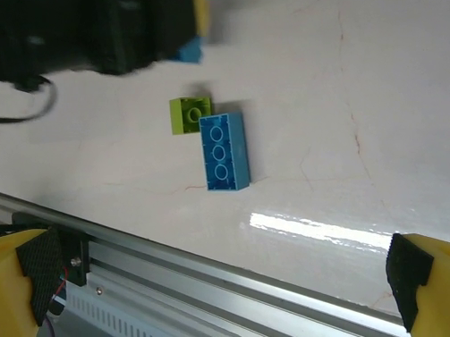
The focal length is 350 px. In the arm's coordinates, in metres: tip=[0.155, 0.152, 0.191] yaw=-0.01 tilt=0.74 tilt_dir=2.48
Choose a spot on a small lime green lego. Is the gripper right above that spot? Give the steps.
Small lime green lego: at (186, 109)
Spot straight below the gripper: (377, 162)
Error right in the image ~ -0.152 m
Error up in the image ~ 0.034 m
Image right, in the arm's axes = (cos(yaw), sin(yaw)) = (cos(-0.01), sin(-0.01)) = (1.000, -0.010)
Image up, in the arm's axes = (-sin(yaw), cos(yaw)) = (0.010, 1.000)
Move = error right * image right + error up * image up = -0.152 * (1.000, -0.010) + 0.034 * (0.010, 1.000) = (-0.152, 0.036) m
Target = tip + move = (0.155, 0.152) + (-0.152, 0.036) = (0.003, 0.188) m
Distance to move = sqrt((-0.152)**2 + 0.036**2) = 0.156 m
Lined up (within 0.02 m)? 0.156 >= 0.02, so no
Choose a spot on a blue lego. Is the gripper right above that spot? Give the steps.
Blue lego: at (222, 130)
Spot straight below the gripper: (377, 162)
Error right in the image ~ -0.117 m
Error up in the image ~ 0.017 m
Image right, in the arm's axes = (cos(yaw), sin(yaw)) = (cos(-0.01), sin(-0.01)) = (1.000, -0.010)
Image up, in the arm's axes = (-sin(yaw), cos(yaw)) = (0.010, 1.000)
Move = error right * image right + error up * image up = -0.117 * (1.000, -0.010) + 0.017 * (0.010, 1.000) = (-0.117, 0.018) m
Target = tip + move = (0.155, 0.152) + (-0.117, 0.018) = (0.038, 0.170) m
Distance to move = sqrt((-0.117)**2 + 0.018**2) = 0.118 m
Lined up (within 0.02 m)? 0.118 >= 0.02, so no
